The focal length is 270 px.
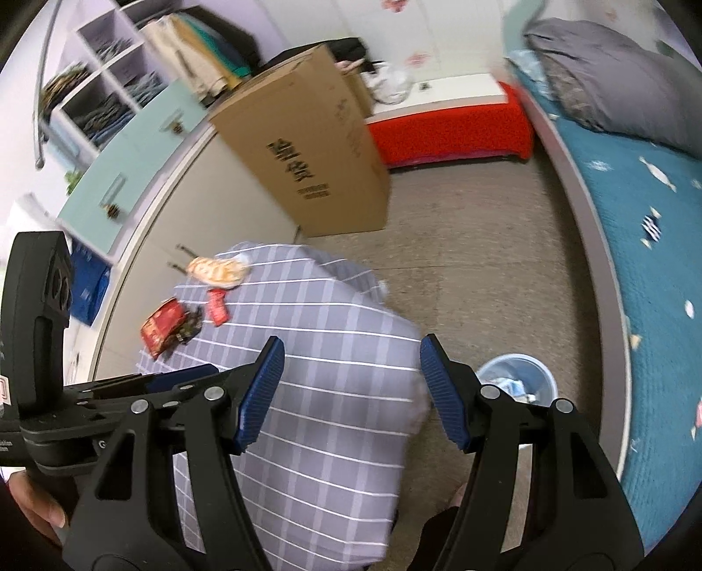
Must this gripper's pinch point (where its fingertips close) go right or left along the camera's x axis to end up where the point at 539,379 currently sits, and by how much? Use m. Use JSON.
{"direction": "right", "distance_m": 0.492}

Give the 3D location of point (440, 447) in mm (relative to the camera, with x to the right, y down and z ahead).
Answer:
(289, 583, 719)

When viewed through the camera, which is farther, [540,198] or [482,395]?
[540,198]

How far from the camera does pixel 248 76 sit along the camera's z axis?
922mm

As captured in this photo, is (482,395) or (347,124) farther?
(347,124)

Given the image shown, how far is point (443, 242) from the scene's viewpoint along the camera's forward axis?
1111 millimetres

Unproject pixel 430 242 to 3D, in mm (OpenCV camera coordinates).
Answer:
(339, -124, 1139)

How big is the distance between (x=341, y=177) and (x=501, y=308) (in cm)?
79.9

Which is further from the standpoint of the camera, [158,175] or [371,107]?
[371,107]

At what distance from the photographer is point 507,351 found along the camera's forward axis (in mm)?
792

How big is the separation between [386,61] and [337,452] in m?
1.580

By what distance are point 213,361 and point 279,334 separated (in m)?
0.131

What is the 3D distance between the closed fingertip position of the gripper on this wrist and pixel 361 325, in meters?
0.159

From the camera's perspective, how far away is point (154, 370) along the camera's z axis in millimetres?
404

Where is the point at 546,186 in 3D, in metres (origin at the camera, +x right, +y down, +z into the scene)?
(0.932, -0.405, 1.013)

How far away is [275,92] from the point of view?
705 millimetres

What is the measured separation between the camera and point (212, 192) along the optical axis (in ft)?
2.992

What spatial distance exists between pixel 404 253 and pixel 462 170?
1.877 feet

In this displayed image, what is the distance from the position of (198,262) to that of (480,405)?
45.2 centimetres

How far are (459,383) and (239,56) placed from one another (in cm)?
133.6

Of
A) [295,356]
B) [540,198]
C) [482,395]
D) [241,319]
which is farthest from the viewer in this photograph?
[540,198]

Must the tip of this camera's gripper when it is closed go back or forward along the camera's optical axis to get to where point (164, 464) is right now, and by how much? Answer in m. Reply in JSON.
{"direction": "back", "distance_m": 0.080}

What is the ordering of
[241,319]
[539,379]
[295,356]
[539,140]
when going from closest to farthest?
1. [295,356]
2. [241,319]
3. [539,379]
4. [539,140]

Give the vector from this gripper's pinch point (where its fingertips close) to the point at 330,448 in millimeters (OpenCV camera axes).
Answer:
(-23, 141, 99)

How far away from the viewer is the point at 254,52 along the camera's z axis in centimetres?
93.1

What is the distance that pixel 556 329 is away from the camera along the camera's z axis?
0.740m

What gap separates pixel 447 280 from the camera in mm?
1020
